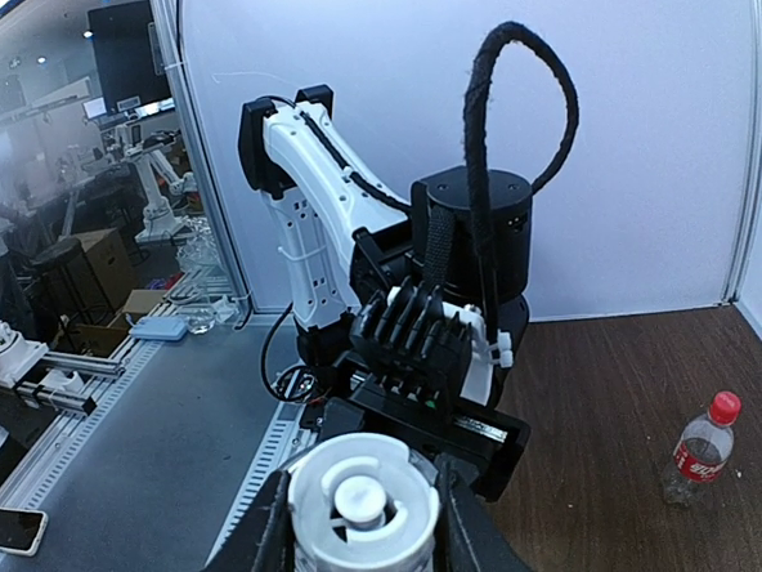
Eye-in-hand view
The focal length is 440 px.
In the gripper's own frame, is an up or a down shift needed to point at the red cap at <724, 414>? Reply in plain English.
In the gripper's own frame, pointing straight at the red cap at <724, 414> requires the gripper to move down.
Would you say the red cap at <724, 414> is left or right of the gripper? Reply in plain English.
To center on the red cap at <724, 414>, the arm must translate right.
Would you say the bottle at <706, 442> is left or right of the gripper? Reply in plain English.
To center on the bottle at <706, 442>, the arm must translate right.
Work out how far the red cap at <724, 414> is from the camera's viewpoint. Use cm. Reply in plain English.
The distance between the lens and the red cap at <724, 414> is 29.4 cm.
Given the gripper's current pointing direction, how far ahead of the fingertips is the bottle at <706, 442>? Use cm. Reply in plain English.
Along the tool axis, the bottle at <706, 442> sits beyond the tool tip by 15.2 cm.
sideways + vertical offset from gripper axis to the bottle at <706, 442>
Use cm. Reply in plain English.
The sideways and vertical offset from the gripper's axis to the bottle at <706, 442> is 34.9 cm right and 20.6 cm down.
